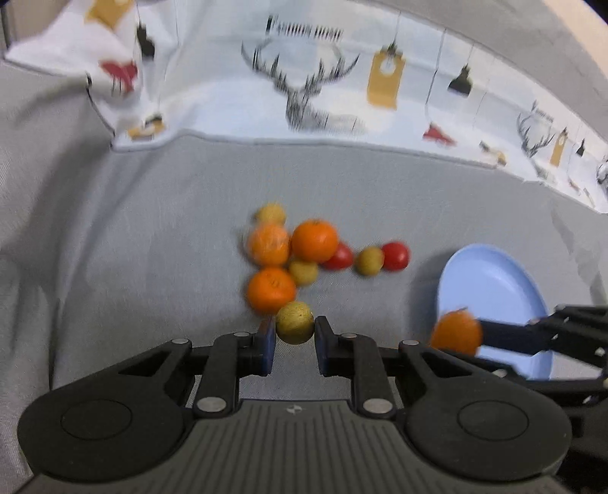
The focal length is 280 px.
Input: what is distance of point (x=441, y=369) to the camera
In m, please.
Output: 0.078 m.
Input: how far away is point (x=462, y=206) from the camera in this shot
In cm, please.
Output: 35.2 cm.
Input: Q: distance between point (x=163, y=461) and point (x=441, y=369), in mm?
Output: 83 mm.
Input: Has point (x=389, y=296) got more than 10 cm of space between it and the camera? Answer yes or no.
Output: Yes.
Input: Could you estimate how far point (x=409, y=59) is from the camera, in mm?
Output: 388 mm.
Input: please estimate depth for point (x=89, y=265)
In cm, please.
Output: 21.4 cm.
